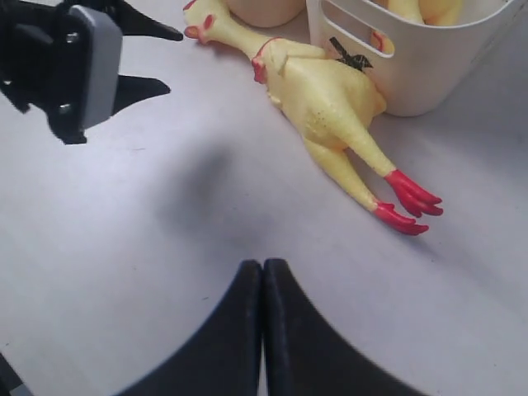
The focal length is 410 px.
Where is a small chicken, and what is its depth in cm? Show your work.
Position in the image: (331, 101)
Opposite edges: (296, 128), (354, 69)
Size in pixels = √((354 − 296)² + (128 − 69)²) = 83 px
Real size ≈ 7.6 cm
Depth = focal length × real size / size in pixels = 410 × 7.6 / 83 = 37.5 cm
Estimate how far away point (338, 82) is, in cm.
35.2
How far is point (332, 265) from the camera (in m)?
0.38
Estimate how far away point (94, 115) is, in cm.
24.8
